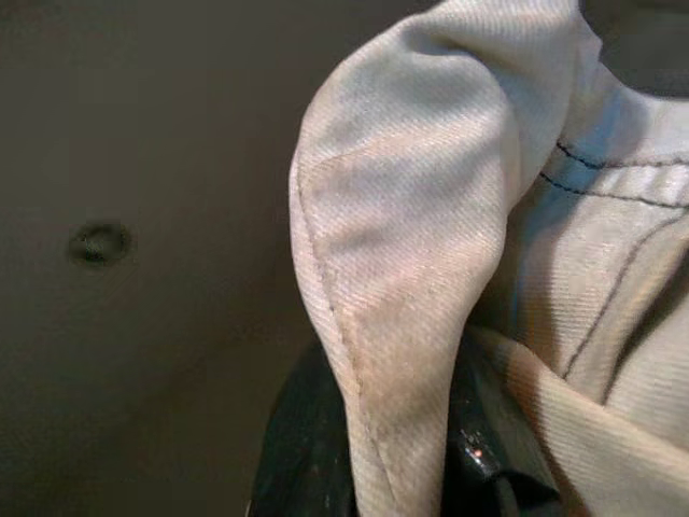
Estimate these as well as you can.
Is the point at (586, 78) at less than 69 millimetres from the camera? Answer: no
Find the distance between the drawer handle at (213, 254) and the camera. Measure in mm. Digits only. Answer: not in this picture
